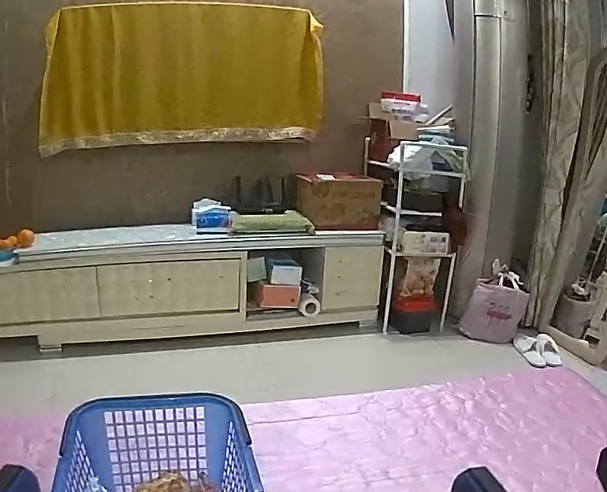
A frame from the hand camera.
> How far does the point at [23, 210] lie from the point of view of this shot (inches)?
Roughly 67.7 inches.
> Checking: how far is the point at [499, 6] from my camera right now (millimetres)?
Roughly 1705 millimetres.
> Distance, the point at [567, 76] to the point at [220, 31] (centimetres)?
Roughly 140.8 centimetres.
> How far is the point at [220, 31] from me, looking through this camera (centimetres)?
Roughly 173.2 centimetres.
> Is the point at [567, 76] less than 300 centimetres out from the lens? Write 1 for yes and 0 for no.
1
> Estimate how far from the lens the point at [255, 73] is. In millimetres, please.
Roughly 1808 millimetres.
